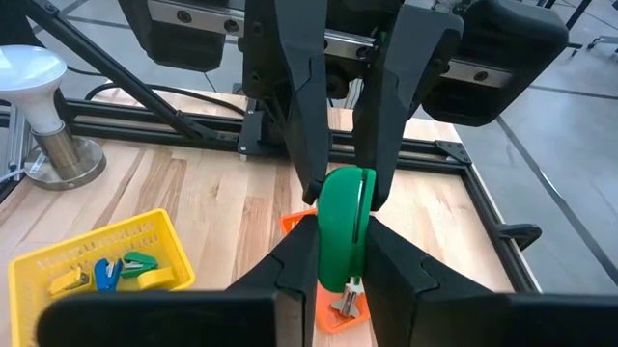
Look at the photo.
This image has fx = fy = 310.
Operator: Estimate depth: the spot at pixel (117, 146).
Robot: The spot at pixel (117, 146) sits about 528 millimeters away.
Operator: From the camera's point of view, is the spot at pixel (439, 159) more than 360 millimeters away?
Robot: yes
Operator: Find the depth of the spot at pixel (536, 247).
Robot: It's 1644 millimeters away.
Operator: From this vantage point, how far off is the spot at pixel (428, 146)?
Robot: Around 632 millimeters.
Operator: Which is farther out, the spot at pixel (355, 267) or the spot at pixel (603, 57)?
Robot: The spot at pixel (603, 57), I'd say.
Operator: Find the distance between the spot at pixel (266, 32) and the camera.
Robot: Looks like 124 millimeters.
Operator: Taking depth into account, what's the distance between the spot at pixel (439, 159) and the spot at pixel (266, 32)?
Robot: Best guess: 564 millimeters.
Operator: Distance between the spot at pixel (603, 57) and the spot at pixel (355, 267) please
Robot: approx 5650 millimeters
